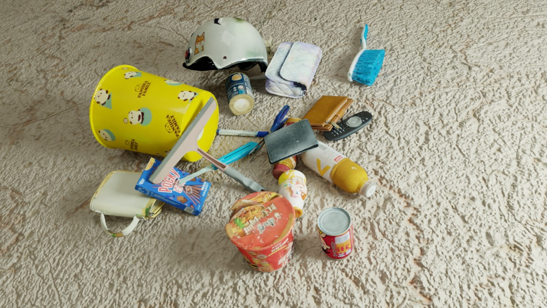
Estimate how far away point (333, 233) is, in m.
0.840
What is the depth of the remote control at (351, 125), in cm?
113.3
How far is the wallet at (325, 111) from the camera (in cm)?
116.8
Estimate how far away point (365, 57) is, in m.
1.310
